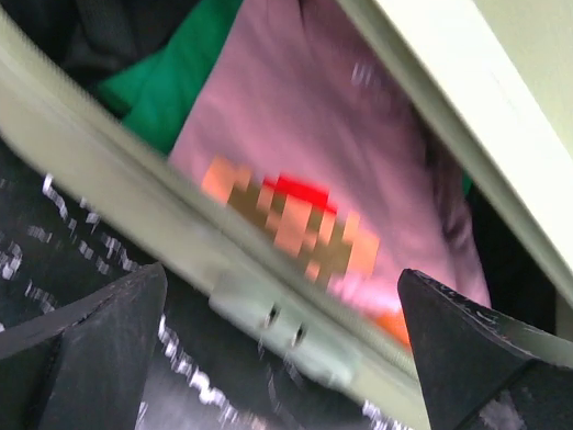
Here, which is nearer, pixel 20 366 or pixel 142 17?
pixel 20 366

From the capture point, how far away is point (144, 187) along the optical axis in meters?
0.17

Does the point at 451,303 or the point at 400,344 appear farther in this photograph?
the point at 400,344

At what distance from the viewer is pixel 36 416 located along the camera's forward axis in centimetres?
7.2

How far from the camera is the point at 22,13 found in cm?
21.9

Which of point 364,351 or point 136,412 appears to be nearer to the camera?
point 136,412

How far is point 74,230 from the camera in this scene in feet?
0.77

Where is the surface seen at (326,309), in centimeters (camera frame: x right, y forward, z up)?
(1.7, 18.2, -4.1)

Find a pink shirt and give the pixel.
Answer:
(300,122)

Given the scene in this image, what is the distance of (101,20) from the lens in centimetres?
25.6

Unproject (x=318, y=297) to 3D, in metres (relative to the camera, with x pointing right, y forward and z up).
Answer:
(0.014, 0.182, -0.035)

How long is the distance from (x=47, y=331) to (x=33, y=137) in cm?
11.9

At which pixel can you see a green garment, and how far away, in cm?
(191,67), 24.4 cm

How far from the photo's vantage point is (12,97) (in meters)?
0.16

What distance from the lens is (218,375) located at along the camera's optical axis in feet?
0.84

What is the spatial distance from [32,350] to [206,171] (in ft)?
0.44

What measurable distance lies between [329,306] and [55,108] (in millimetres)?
130

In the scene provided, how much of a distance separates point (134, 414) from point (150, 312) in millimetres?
30

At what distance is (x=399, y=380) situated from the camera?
0.20 meters
